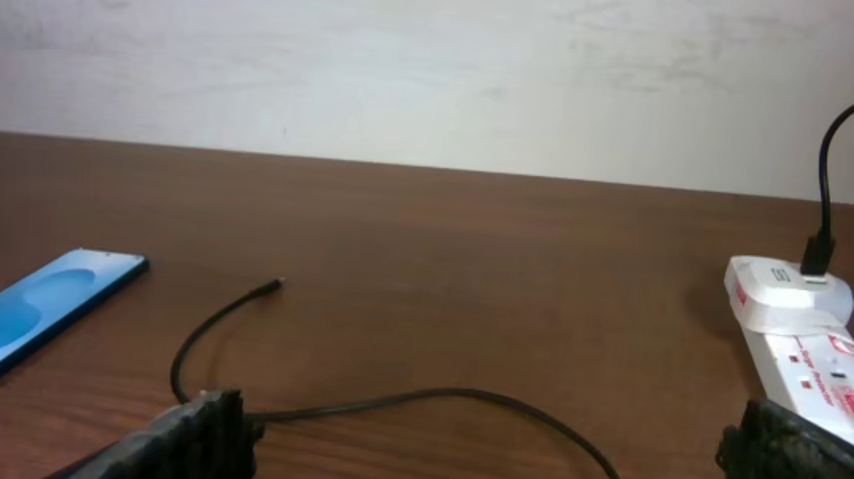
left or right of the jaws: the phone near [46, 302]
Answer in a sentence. To bring the tool in line with the phone near [46, 302], nudge it left.
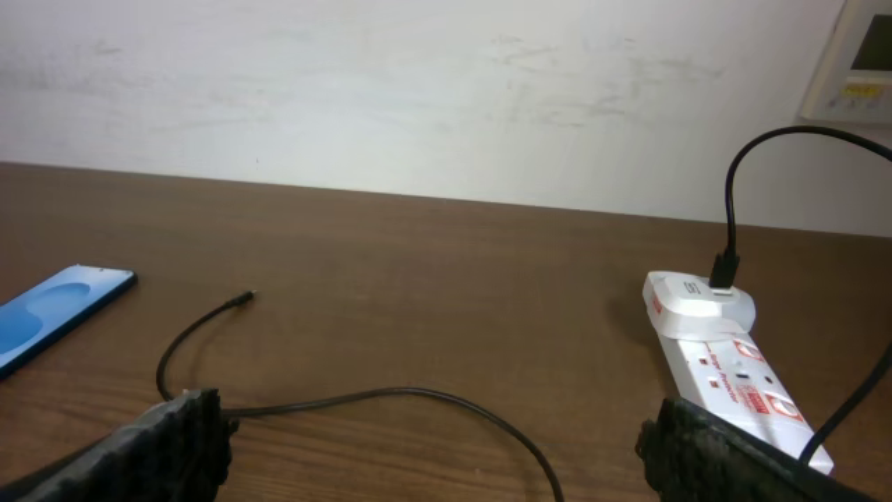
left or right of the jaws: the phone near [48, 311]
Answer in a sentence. To bring the tool in line with the phone near [48, 311], nudge it left.
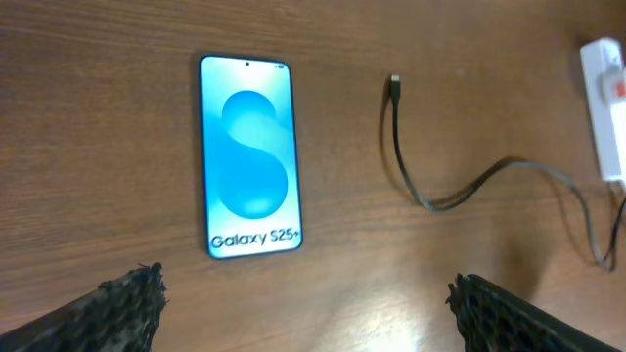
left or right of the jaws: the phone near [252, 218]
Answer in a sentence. To bring the tool in line with the phone near [252, 218], nudge it left.
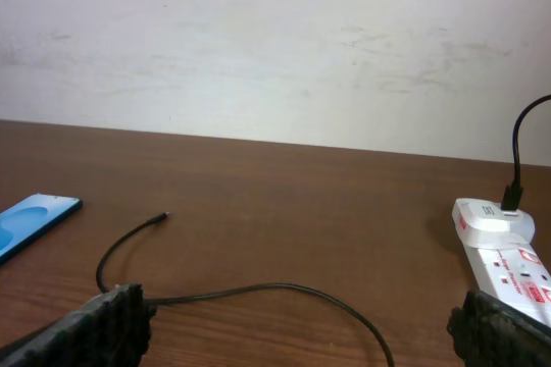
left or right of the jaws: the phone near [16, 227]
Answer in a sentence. To bring the tool in line with the phone near [16, 227], nudge it left.
